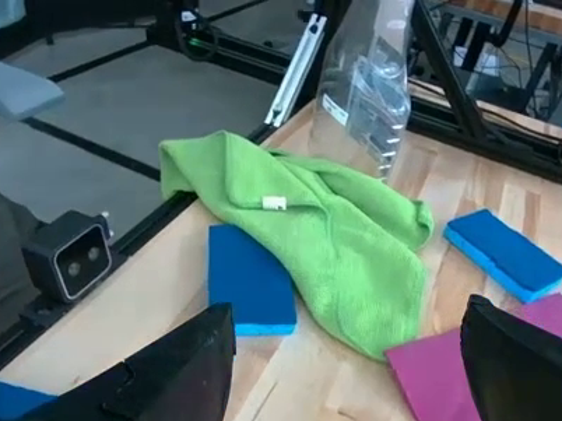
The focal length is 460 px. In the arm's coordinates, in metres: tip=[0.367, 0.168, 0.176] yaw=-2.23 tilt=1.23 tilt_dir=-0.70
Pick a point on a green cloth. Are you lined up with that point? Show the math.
Green cloth: pixel (315, 239)
Where the gripper would land, going straight down: below the picture
Offset right in the picture: about 0.009 m
Offset up in the picture: about 0.227 m
Picture right, in the arm's axes = (cos(yaw), sin(yaw)) = (cos(-2.23), sin(-2.23)) = (-0.612, -0.790)
Picture up, in the arm's axes = (-sin(yaw), cos(yaw)) = (0.790, -0.612)
Move = offset right * picture right + offset up * picture up = 0.009 * (-0.612, -0.790) + 0.227 * (0.790, -0.612) = (0.174, -0.146) m
New position = tip + move = (0.367, 0.168) + (0.174, -0.146) = (0.541, 0.022) m
Length of the move = sqrt(0.174^2 + (-0.146)^2) = 0.227 m
Lined up (within 0.02 m)? 0.227 >= 0.02, so no
